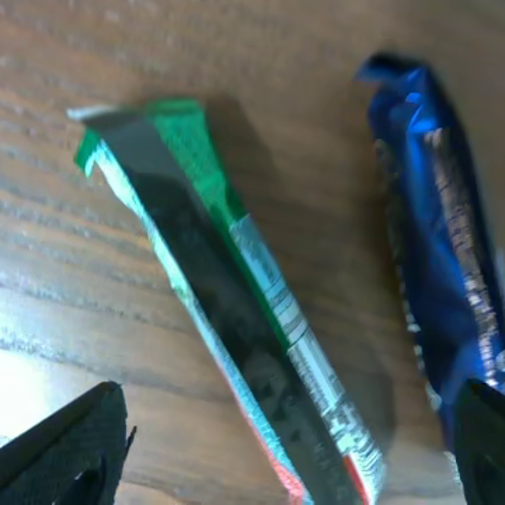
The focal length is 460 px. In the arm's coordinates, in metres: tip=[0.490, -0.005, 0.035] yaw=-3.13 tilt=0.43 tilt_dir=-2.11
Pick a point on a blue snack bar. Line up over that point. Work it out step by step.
Blue snack bar: at (442, 267)
Going straight down, the gripper lands at: (268, 391)
Gap right in the image ≈ 0.049 m
Gap up in the image ≈ 0.029 m
Image right, in the arm's axes = (cos(yaw), sin(yaw)) = (cos(-3.13), sin(-3.13)) = (-1.000, -0.012)
Image up, in the arm's axes = (-sin(yaw), cos(yaw)) = (0.012, -1.000)
Move = gap right * image right + gap up * image up = 0.049 * (-1.000, -0.012) + 0.029 * (0.012, -1.000) = (-0.049, -0.030) m
Target = tip + move = (0.490, -0.005) + (-0.049, -0.030) = (0.441, -0.035) m
Length of the move = sqrt((-0.049)^2 + (-0.030)^2) = 0.057 m
Already lined up (within 0.02 m)? 0.057 >= 0.02, so no
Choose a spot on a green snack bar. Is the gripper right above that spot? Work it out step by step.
Green snack bar: at (225, 295)
Going straight down, the gripper lands at: (268, 391)
Gap right in the image ≈ -0.010 m
Gap up in the image ≈ 0.024 m
Image right, in the arm's axes = (cos(yaw), sin(yaw)) = (cos(-3.13), sin(-3.13)) = (-1.000, -0.012)
Image up, in the arm's axes = (-sin(yaw), cos(yaw)) = (0.012, -1.000)
Move = gap right * image right + gap up * image up = -0.010 * (-1.000, -0.012) + 0.024 * (0.012, -1.000) = (0.010, -0.024) m
Target = tip + move = (0.490, -0.005) + (0.010, -0.024) = (0.500, -0.029) m
Length of the move = sqrt(0.010^2 + (-0.024)^2) = 0.026 m
Lined up (within 0.02 m)? 0.026 >= 0.02, so no
